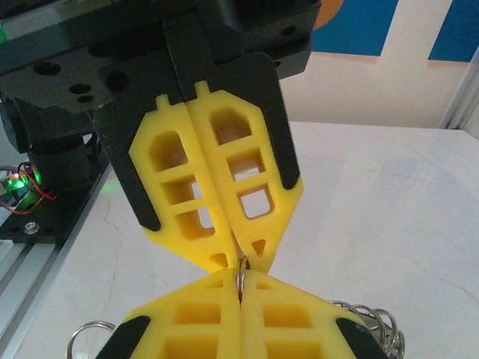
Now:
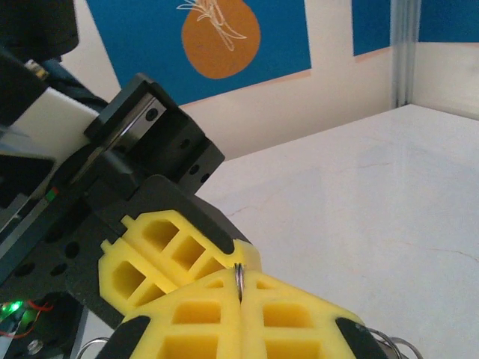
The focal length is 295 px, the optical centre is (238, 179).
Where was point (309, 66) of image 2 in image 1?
[378, 54]
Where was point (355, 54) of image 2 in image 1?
[430, 57]
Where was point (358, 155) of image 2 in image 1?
[391, 161]
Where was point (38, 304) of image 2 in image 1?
[43, 190]
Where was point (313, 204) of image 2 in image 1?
[332, 191]
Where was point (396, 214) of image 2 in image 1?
[409, 230]
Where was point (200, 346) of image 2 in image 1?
on the gripper
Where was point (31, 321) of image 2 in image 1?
[32, 203]
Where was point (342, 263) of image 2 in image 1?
[342, 256]
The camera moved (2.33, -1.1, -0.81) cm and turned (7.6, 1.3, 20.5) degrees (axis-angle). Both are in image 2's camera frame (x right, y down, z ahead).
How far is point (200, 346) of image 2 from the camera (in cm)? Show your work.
Same point in image 1: it moves with the camera, so can't triangulate
Depth ≈ 6.0 cm
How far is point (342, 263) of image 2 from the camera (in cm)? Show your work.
Same point in image 1: (342, 256)
Lens distortion: small
With the camera's turn undone = (342, 256) rotated by (-7.6, -1.3, -20.5) degrees = (366, 256)
Shift in x = 366 − 342 = 24 px
Pixels from centre = 366 − 238 = 128 px
Depth = (focal length × move right − pixels from centre × move ahead) ÷ shift = (295 × 2.33 − 128 × (-0.81)) ÷ 24 = (687.35 − (-103.68)) ÷ 24 = 791.03 ÷ 24 = 33.0 cm
